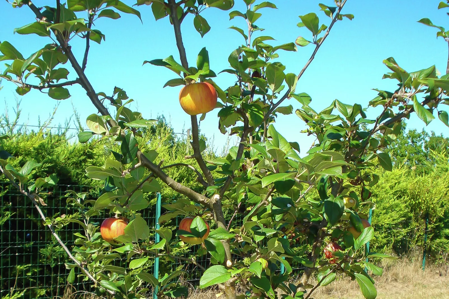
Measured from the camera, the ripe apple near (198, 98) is 96 centimeters away.
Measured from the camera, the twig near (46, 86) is 101 centimeters away.
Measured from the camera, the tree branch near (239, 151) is 112 centimeters away.
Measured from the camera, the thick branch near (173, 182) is 102 centimeters away.
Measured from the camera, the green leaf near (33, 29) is 94 centimeters away.
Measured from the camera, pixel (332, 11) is 122 centimeters away.
